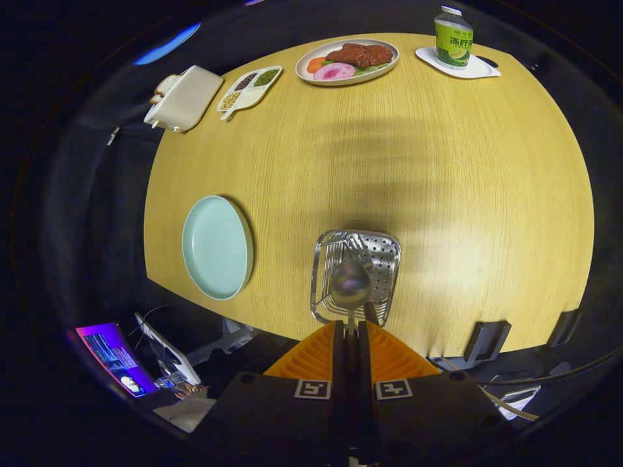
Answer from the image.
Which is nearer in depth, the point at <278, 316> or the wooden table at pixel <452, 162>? It looks like the wooden table at pixel <452, 162> is nearer.
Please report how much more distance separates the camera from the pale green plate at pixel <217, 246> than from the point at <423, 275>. The pale green plate at pixel <217, 246> is 14.2 cm farther back.
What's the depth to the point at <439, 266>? Looks like 23.0 cm.
